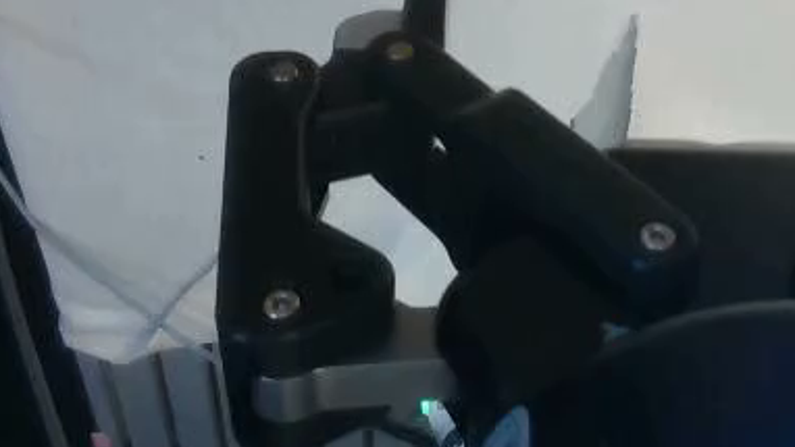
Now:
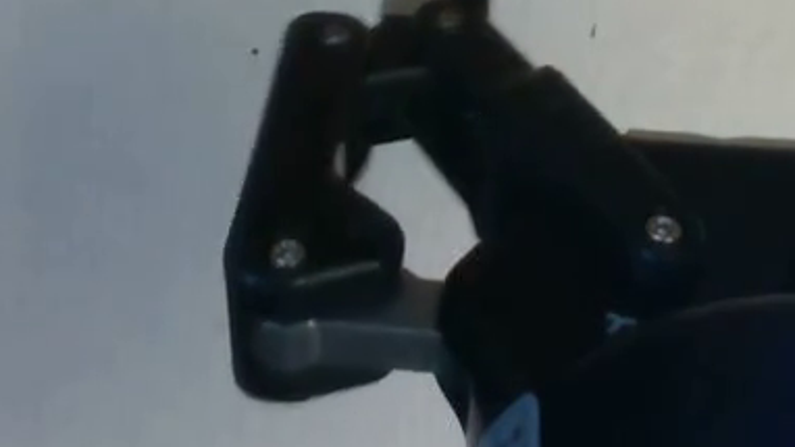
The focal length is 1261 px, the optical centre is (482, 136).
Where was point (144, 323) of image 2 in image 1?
out of view
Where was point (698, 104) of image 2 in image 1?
out of view
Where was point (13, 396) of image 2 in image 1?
out of view
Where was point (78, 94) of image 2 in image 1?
out of view
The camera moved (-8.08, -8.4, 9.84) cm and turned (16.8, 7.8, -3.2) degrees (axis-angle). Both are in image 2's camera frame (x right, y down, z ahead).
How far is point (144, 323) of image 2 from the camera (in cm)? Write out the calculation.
Match in image 1: out of view, so can't triangulate
Depth by eye ~ 48.8 cm
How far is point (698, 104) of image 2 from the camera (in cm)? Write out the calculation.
Match in image 1: out of view, so can't triangulate
Depth by eye ~ 44.5 cm
